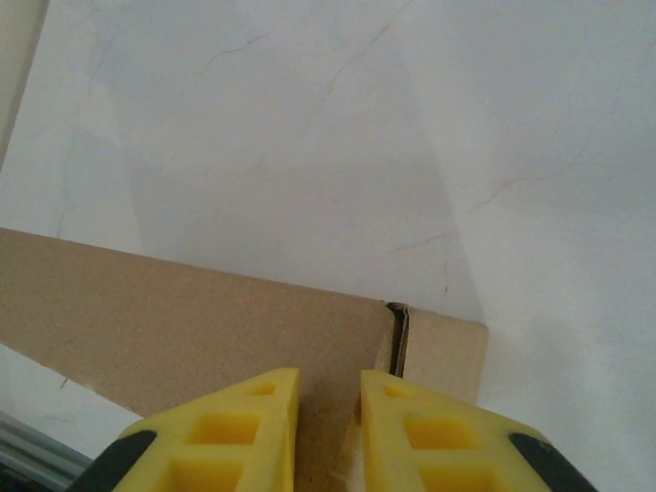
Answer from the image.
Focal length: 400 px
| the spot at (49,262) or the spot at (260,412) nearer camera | spot at (260,412) |
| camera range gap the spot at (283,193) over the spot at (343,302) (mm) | 225 |
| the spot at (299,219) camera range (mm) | 319 |
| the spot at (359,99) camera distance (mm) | 316 |
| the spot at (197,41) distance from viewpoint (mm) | 431 |
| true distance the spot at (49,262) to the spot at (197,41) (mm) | 331 |
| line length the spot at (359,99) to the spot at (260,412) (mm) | 287 |
